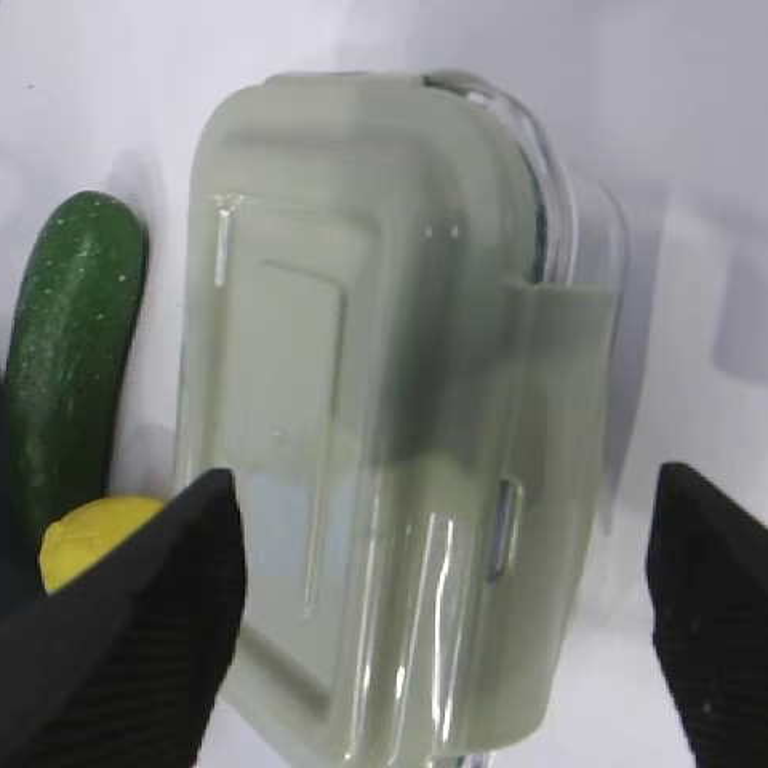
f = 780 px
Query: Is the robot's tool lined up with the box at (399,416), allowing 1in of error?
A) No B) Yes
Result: B)
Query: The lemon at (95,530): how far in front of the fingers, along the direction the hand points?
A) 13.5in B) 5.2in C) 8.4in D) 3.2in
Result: B)
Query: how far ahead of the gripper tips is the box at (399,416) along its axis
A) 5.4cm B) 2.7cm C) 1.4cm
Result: C)
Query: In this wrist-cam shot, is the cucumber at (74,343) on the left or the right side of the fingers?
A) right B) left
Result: B)
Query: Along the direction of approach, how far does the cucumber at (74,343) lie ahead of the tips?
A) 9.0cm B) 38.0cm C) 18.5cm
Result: C)
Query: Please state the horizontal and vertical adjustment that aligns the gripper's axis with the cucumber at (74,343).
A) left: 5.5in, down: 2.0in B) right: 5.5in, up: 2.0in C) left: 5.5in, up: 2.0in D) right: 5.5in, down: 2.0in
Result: A)
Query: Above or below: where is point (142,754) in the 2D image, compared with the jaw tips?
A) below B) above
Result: A)
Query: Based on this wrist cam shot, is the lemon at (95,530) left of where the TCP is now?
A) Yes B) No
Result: A)
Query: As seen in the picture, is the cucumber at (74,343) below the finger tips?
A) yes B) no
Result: B)
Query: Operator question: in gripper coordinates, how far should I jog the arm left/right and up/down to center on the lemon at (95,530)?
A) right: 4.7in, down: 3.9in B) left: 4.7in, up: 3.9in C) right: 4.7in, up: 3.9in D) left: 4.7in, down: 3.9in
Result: D)
